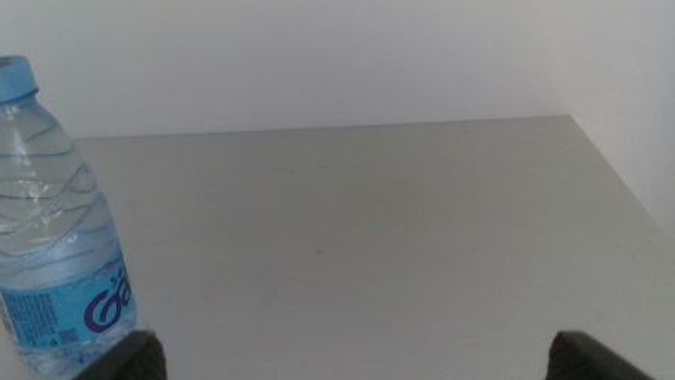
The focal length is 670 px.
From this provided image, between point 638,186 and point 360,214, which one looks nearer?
point 360,214

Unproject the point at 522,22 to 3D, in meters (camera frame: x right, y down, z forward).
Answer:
(0.165, -0.150, 0.604)

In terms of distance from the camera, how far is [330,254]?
1.489 feet

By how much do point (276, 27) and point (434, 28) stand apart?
5.60 inches

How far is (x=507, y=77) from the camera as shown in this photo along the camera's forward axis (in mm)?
632

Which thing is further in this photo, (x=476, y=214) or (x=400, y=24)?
(x=400, y=24)

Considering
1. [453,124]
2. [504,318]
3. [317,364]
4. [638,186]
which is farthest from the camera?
[638,186]

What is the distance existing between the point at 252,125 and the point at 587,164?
0.307m

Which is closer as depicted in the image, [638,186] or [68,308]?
[68,308]

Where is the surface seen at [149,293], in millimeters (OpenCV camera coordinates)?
(-119, 66, 420)

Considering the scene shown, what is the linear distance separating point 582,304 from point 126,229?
1.041 feet

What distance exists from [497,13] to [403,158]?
0.155 meters

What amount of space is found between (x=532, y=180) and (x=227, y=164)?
0.258 m

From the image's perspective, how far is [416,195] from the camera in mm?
524

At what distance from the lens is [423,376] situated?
0.350m

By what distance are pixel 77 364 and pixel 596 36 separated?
51.0cm

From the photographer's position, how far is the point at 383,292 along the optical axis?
414 millimetres

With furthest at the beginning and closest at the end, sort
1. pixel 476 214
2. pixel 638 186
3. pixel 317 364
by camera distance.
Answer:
1. pixel 638 186
2. pixel 476 214
3. pixel 317 364

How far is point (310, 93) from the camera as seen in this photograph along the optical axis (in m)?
0.635

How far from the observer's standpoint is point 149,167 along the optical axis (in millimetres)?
582

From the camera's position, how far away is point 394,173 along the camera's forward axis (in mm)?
561

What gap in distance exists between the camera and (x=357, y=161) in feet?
1.913

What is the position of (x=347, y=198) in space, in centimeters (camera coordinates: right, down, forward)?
(0.8, 0.6, 52.5)
